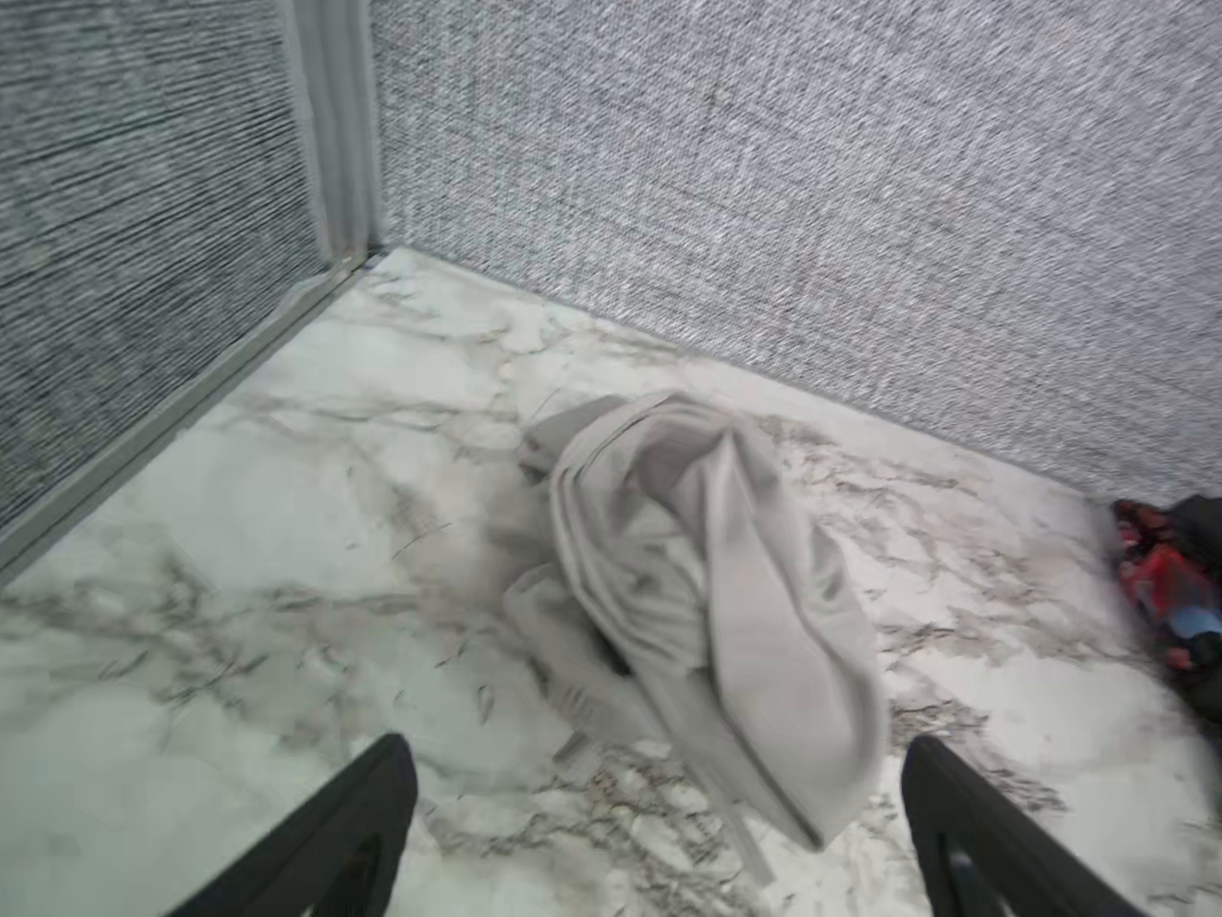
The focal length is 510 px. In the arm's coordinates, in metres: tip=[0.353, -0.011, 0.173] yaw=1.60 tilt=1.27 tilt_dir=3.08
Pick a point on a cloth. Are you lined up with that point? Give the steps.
Cloth: pixel (699, 571)
Spot straight below the gripper: (535, 906)
Offset right in the picture ≈ 0.043 m
Offset up in the picture ≈ 0.095 m
Picture right, in the arm's axes = (cos(yaw), sin(yaw)) = (cos(1.60), sin(1.60)) = (-0.029, 1.000)
Picture up, in the arm's axes = (-sin(yaw), cos(yaw)) = (-1.000, -0.029)
Move = offset right × picture right + offset up × picture up = 0.043 × (-0.029, 1.000) + 0.095 × (-1.000, -0.029) = (-0.096, 0.040) m
Goal = tip + move = (0.353, -0.011) + (-0.096, 0.040) = (0.257, 0.029) m
Length of the move = √((-0.096)² + 0.040²) = 0.104 m
Lined up (within 0.02 m)? 0.104 ≥ 0.02, so no
